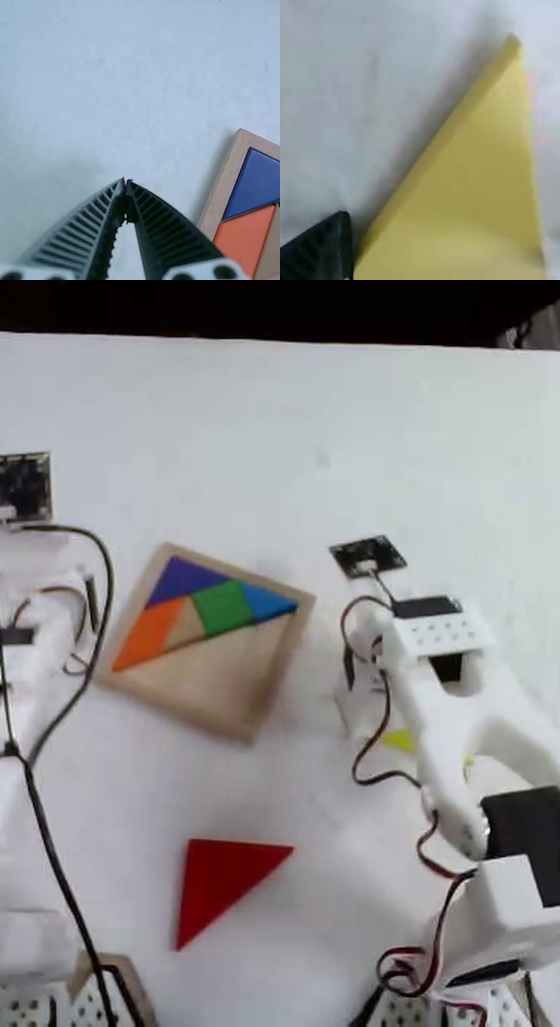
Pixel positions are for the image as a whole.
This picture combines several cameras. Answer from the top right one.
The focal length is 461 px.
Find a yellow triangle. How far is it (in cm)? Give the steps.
Location: (483, 170)
Opposite edges: (372, 223), (537, 206)
Apparent span = √((537 − 372)² + (223 − 206)²) = 166 px
True span ≈ 4.0 cm
Depth = focal length × true span ÷ apparent span = 461 × 4.0 ÷ 166 = 11.1 cm
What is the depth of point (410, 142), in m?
0.106
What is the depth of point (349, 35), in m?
0.096
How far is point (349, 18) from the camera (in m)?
0.094
